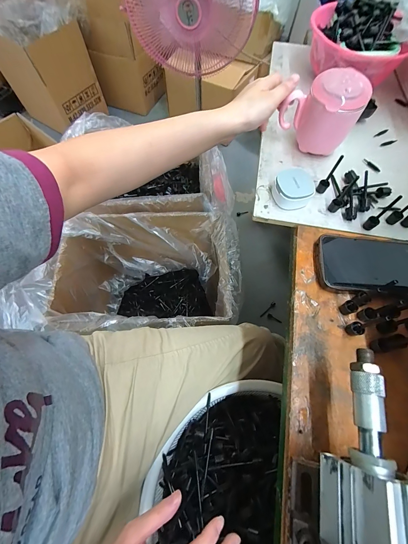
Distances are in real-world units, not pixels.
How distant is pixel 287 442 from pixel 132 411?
0.23 m

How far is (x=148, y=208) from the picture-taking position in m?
0.70

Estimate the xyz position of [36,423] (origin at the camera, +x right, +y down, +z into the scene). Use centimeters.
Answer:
(-14.6, 13.2, 20.9)

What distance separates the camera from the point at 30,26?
112.6 cm

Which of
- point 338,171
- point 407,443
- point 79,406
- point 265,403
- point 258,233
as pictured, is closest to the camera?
point 407,443

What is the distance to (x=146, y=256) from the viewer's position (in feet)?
2.74

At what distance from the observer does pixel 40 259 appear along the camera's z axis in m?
0.22

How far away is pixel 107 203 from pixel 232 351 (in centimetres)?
53.5

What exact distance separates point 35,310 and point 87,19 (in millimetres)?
1411

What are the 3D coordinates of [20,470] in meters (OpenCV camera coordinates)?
(-0.141, 0.152, 0.183)

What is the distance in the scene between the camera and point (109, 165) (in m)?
0.27

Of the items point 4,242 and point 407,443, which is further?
point 407,443

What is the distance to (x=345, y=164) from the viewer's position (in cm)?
38.6

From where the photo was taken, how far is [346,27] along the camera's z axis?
1.358ft

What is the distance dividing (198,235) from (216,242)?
0.240 feet

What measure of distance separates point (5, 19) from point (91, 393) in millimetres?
1734

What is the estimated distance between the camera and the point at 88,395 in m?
0.32

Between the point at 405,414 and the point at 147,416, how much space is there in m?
0.32

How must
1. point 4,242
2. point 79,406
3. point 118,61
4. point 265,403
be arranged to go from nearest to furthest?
point 4,242
point 79,406
point 265,403
point 118,61

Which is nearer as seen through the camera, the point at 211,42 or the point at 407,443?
the point at 407,443

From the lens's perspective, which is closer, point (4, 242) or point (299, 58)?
point (4, 242)

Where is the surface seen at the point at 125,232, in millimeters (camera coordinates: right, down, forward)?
(-231, -118, 706)

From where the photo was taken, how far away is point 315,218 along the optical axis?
35.3 centimetres
